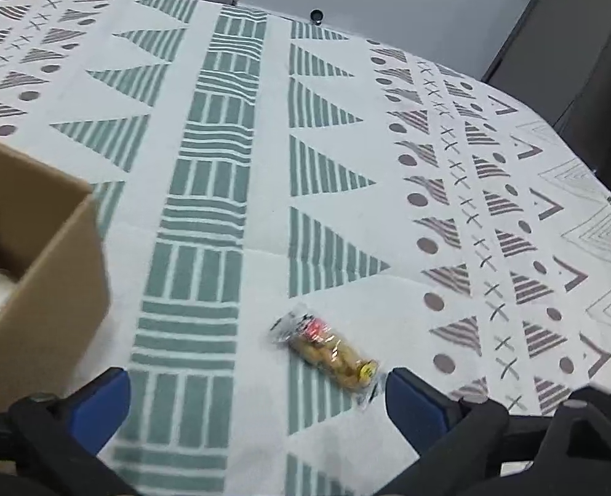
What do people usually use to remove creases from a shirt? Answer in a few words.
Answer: A clothes iron
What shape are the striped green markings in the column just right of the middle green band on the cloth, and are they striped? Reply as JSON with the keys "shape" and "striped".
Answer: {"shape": "triangle", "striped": true}
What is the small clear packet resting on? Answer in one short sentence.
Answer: The packet is resting on a patterned cloth.
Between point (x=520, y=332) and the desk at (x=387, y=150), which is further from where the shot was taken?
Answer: the desk at (x=387, y=150)
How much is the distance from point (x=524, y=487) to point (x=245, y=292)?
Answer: 21.4 cm
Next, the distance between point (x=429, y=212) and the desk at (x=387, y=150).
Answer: 7.2 cm
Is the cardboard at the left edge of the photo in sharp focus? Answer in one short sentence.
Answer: No, the cardboard at the left edge looks a bit blurry.
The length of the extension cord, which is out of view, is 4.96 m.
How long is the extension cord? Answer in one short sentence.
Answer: The extension cord is 4.96 m long.
